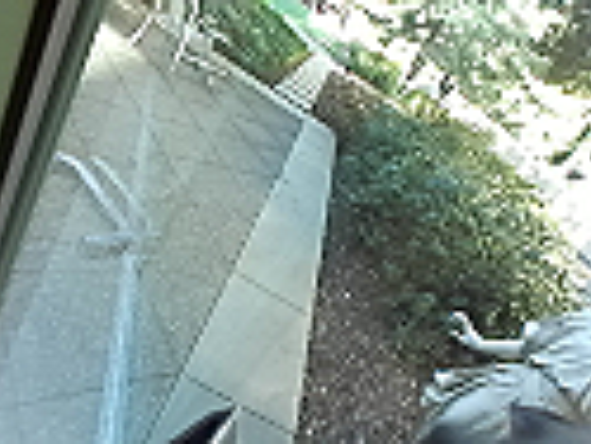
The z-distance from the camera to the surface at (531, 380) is 107 cm.
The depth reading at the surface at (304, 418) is 169 cm.
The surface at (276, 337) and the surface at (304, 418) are 33 cm apart.
